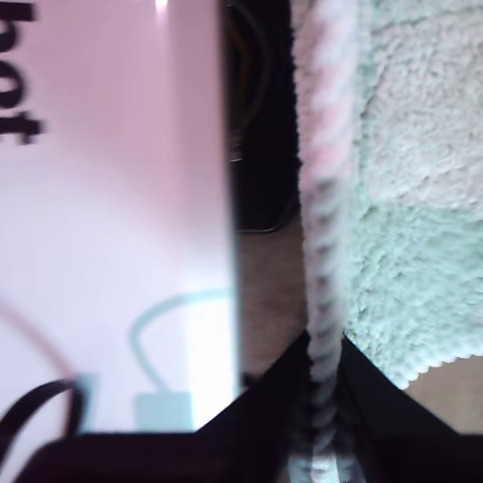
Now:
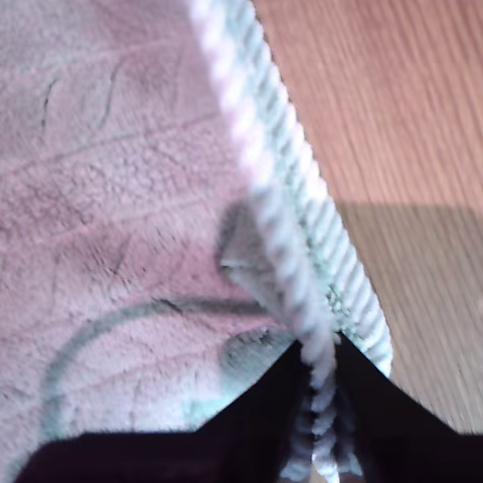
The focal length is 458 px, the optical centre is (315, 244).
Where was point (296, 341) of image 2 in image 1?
on the gripper
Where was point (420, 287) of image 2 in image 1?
out of view
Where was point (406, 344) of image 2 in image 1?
out of view
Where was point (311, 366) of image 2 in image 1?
on the gripper
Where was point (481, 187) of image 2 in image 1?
out of view
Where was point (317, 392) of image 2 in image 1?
on the gripper
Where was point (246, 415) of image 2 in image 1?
on the gripper
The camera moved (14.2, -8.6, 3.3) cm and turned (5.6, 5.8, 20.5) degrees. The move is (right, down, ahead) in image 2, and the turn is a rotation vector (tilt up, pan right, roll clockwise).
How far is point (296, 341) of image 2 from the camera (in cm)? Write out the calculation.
Same point in image 1: it moves with the camera, so can't triangulate
Depth by eye: about 11.8 cm
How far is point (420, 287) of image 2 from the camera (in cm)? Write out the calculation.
Same point in image 1: out of view, so can't triangulate
Depth by eye: about 15.6 cm
